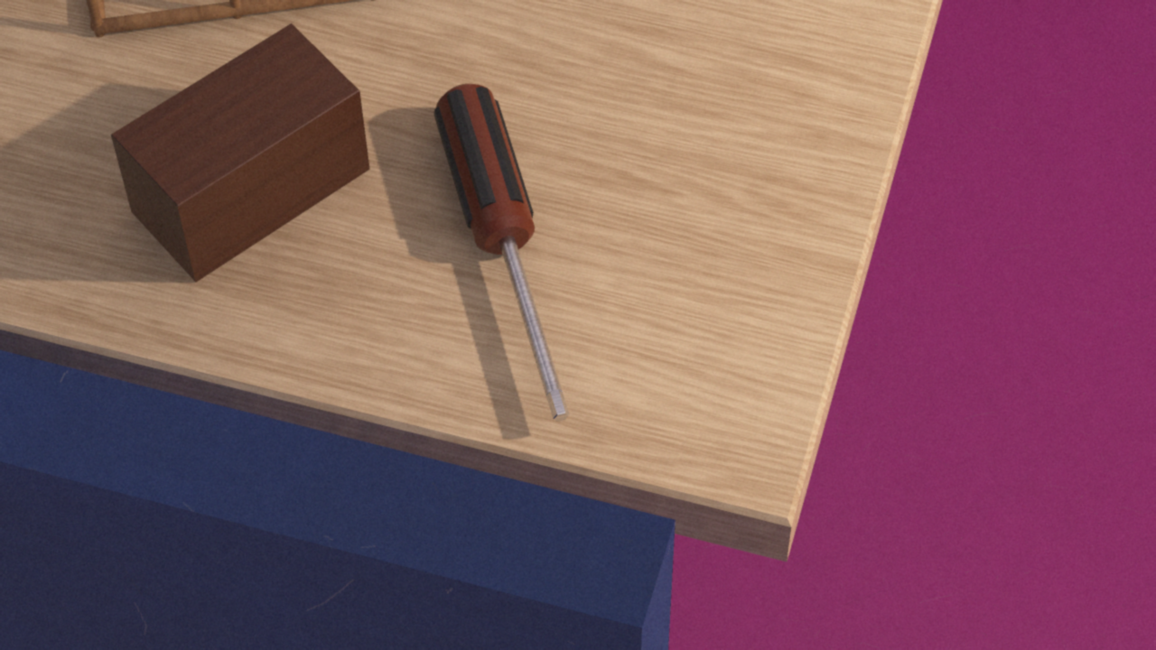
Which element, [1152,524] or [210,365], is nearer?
[210,365]

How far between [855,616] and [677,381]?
2.744 feet

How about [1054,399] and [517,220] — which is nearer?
[517,220]

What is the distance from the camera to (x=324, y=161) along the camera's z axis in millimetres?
937

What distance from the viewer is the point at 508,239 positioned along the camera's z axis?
3.035ft

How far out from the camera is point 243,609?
1.399ft

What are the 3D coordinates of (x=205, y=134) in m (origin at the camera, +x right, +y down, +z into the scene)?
(-0.136, -0.070, 0.911)

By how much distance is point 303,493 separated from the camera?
0.40 metres

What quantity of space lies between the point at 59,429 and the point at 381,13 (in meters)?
0.61

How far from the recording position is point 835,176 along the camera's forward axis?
3.147ft

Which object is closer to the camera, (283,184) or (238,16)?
(283,184)

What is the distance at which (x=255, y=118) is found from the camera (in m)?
0.91

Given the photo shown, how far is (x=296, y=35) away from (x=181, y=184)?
7.9 cm

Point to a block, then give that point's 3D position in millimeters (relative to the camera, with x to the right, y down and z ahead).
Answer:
[243, 151], at (-122, -63, 906)

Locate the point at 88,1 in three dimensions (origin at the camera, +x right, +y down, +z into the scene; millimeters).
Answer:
(-193, -128, 982)

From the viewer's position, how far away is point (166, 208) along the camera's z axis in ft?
2.98

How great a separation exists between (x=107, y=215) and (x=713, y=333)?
0.24 metres

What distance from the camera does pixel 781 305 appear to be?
0.93m
